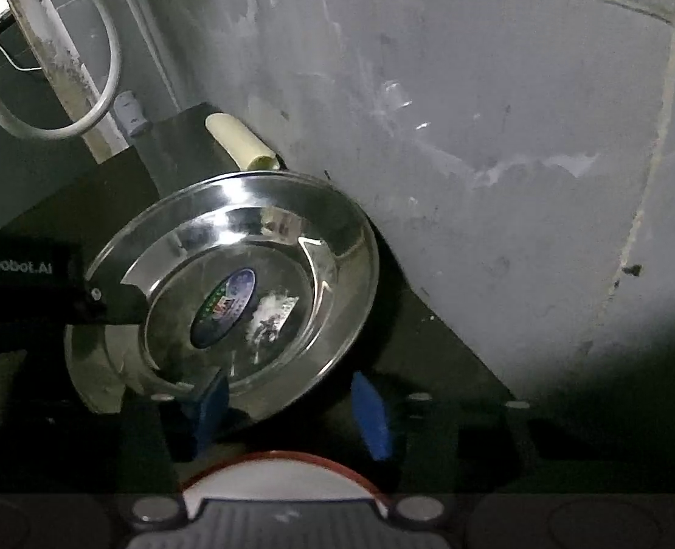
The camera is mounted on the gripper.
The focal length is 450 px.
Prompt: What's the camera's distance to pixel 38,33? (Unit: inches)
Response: 17.0 in.

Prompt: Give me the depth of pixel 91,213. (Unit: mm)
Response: 295 mm.

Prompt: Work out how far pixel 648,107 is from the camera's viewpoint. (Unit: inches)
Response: 2.4 in.

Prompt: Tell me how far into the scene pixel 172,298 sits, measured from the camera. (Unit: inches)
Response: 7.9 in.

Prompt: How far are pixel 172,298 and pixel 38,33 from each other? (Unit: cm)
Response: 50.4 cm.

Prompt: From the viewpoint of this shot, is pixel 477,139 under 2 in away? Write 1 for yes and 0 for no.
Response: 0

